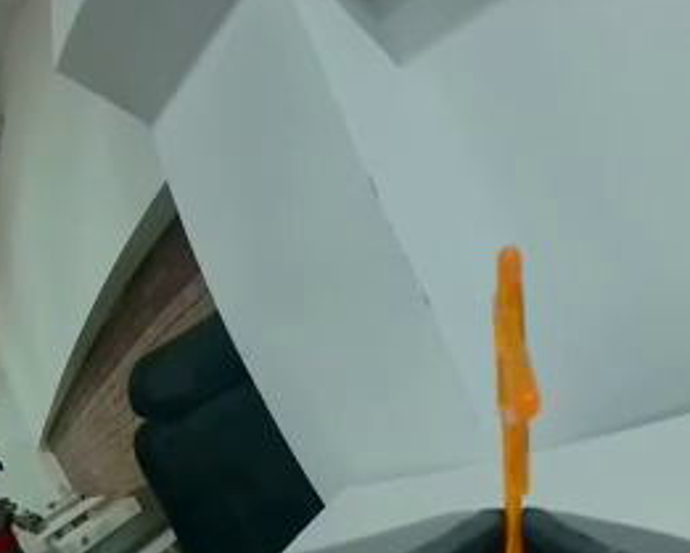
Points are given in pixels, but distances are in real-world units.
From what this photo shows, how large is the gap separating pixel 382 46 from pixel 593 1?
1.055ft

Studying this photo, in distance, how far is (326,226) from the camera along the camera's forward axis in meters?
0.522

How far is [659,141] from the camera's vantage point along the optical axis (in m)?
0.384

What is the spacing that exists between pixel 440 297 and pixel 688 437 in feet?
1.021

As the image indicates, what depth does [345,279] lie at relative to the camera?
0.520 metres

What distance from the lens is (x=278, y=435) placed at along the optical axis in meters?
0.825

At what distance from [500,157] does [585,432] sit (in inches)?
17.89

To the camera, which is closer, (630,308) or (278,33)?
(630,308)

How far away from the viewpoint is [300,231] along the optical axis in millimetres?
554

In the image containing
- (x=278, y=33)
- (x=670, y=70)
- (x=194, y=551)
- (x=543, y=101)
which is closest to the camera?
(x=670, y=70)

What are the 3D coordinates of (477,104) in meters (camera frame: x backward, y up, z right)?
(-0.539, 0.253, 0.174)

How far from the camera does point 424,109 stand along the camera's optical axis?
1.954 feet

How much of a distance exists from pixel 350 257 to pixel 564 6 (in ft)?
1.445

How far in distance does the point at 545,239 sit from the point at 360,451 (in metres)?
0.420

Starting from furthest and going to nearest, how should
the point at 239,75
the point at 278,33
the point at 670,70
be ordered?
the point at 239,75 > the point at 278,33 > the point at 670,70

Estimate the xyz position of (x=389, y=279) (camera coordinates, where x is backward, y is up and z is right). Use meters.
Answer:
(-0.474, -0.003, 0.051)

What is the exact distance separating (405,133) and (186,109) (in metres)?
0.379

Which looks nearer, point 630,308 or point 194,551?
point 630,308

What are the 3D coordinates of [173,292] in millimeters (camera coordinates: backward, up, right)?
(-1243, -40, -508)

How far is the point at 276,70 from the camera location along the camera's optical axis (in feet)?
1.746

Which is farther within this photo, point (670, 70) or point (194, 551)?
point (194, 551)

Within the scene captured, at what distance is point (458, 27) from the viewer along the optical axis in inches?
21.05

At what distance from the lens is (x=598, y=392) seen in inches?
19.45
